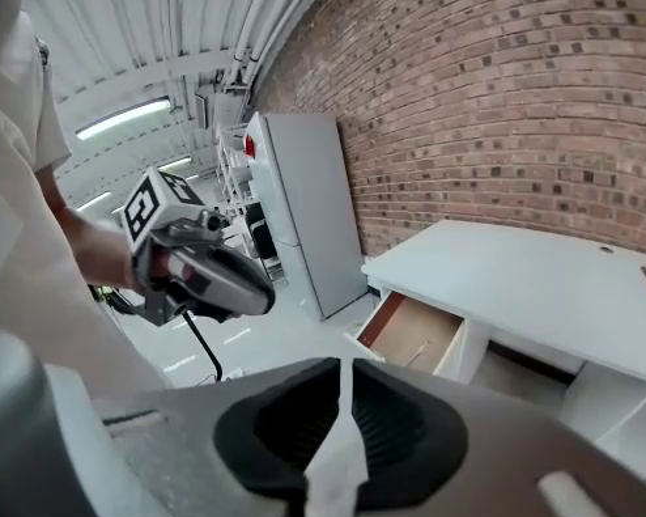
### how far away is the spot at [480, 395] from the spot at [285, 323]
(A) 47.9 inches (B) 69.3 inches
B

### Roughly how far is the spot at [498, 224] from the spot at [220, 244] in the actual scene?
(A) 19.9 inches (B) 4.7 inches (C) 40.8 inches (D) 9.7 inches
C

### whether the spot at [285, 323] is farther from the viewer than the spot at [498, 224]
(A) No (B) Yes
B

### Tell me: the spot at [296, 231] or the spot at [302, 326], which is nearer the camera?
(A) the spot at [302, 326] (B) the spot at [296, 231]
B

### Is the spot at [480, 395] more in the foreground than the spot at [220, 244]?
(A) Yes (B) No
A

